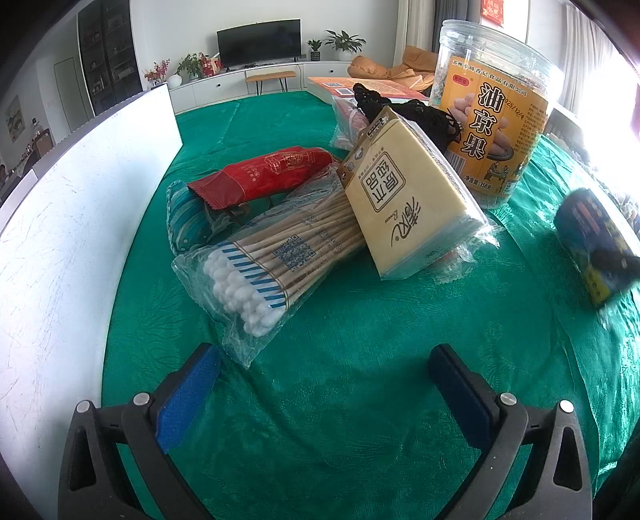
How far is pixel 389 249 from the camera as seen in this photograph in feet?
0.358

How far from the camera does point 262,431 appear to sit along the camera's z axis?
0.094 meters

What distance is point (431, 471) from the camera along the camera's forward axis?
8.0 centimetres

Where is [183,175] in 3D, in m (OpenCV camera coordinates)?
(-0.144, -0.103, 0.210)

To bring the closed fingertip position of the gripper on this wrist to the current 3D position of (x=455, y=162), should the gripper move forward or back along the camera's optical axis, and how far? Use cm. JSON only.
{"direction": "forward", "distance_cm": 3.7}

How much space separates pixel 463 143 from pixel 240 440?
0.794 feet

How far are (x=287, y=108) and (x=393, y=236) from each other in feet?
1.138

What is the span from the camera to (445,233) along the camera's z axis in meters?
0.089

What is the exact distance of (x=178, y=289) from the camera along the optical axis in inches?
5.18

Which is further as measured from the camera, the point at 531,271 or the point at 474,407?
the point at 531,271

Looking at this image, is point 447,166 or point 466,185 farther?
point 466,185

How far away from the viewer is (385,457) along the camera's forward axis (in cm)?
8.7

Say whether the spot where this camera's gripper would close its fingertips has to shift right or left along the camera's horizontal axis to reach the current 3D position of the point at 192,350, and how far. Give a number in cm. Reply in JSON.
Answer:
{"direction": "left", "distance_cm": 6.8}

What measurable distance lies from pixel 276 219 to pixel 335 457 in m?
0.121

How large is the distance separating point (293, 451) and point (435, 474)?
0.068m

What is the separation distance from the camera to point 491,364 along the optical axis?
10.9 cm

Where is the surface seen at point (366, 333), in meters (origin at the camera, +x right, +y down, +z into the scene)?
(0.021, 0.028, 0.119)

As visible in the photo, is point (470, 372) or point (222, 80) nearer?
point (470, 372)

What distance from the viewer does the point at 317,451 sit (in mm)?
88

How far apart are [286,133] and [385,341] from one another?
0.258 meters

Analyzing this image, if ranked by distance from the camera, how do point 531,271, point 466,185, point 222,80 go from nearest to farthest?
point 531,271
point 466,185
point 222,80

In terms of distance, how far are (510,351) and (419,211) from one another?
104mm

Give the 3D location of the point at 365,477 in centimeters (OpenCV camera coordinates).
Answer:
(1.8, 8.9, 8.1)

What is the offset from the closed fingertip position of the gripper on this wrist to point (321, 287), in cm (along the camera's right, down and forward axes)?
(-0.1, -2.8, 0.5)

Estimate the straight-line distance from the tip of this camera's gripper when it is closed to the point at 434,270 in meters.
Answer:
0.079

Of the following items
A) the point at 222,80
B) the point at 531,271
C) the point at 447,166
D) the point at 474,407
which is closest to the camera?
the point at 474,407

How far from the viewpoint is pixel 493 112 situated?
0.390 ft
